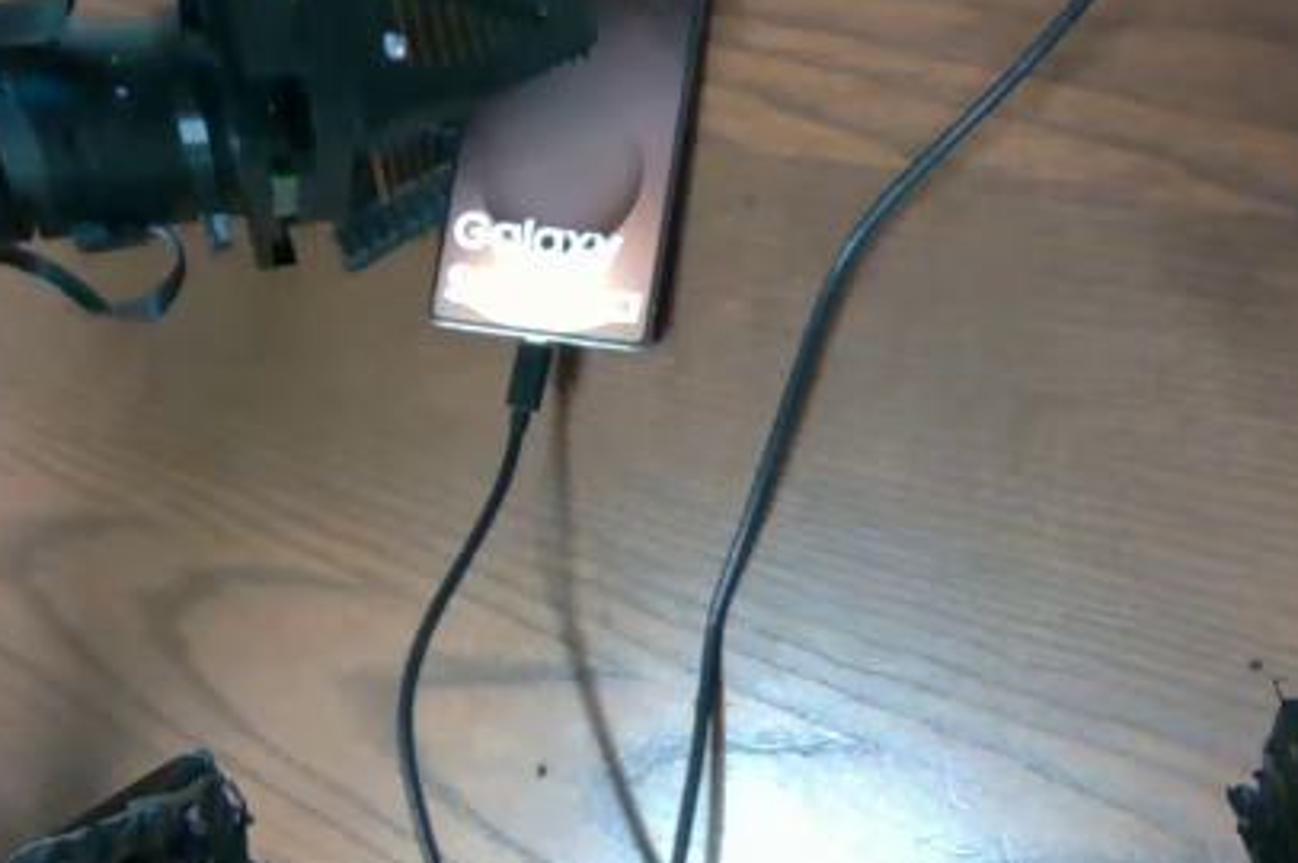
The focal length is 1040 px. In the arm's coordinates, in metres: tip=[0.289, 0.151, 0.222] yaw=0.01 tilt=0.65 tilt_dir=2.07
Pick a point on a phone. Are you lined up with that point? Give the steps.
Phone: pixel (557, 225)
Going straight down, the gripper lands at: (976, 647)
Gap right in the image: about -0.136 m
Gap up in the image: about 0.140 m
Image right, in the arm's axes = (cos(yaw), sin(yaw)) = (cos(0.01), sin(0.01)) = (1.000, 0.010)
Image up, in the arm's axes = (-sin(yaw), cos(yaw)) = (-0.010, 1.000)
Move = gap right * image right + gap up * image up = -0.136 * (1.000, 0.010) + 0.140 * (-0.010, 1.000) = (-0.137, 0.139) m
New position = tip + move = (0.289, 0.151) + (-0.137, 0.139) = (0.152, 0.290) m
Length of the move = sqrt((-0.137)^2 + 0.139^2) = 0.195 m
Lined up (within 0.02 m)? 0.195 >= 0.02, so no
